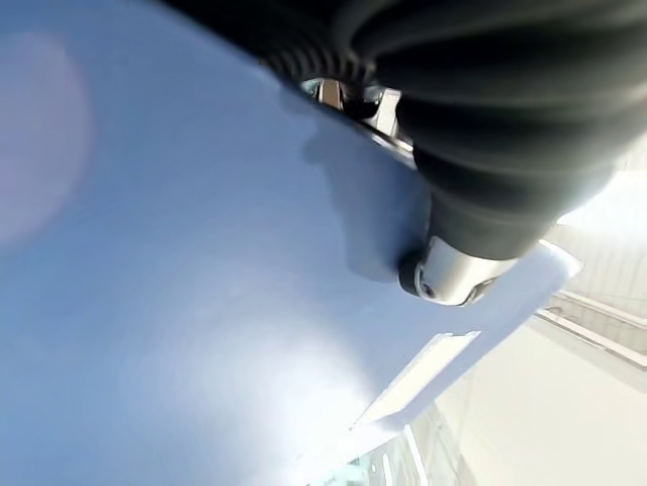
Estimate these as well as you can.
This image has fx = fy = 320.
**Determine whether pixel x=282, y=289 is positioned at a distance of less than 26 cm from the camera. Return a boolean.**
true

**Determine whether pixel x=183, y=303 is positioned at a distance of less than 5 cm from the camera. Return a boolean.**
false

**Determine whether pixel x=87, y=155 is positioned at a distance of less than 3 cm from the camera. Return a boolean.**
false

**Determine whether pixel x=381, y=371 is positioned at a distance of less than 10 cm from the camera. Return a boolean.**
false

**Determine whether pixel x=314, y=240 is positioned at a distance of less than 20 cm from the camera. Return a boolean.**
true

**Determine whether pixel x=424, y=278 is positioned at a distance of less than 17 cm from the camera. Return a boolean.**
true

